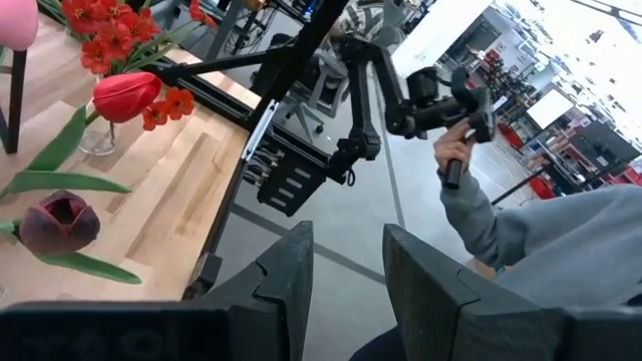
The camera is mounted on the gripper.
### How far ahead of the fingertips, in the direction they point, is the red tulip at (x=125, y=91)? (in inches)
Close to 5.4 in.

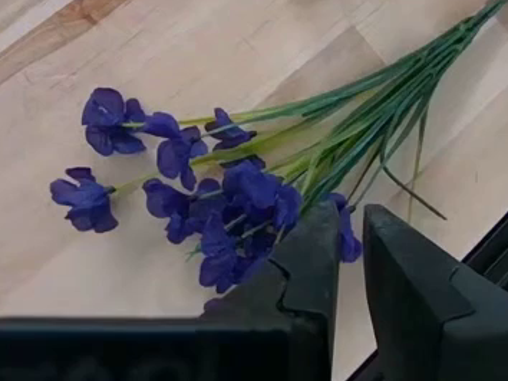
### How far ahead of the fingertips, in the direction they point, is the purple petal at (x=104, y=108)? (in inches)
Close to 4.1 in.

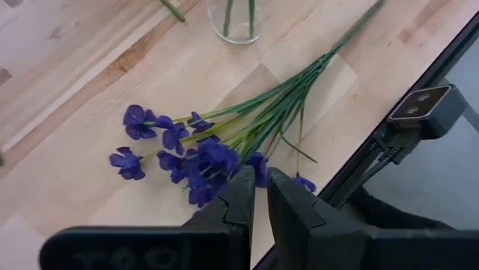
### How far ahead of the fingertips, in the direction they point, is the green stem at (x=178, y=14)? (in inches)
Close to 6.3 in.

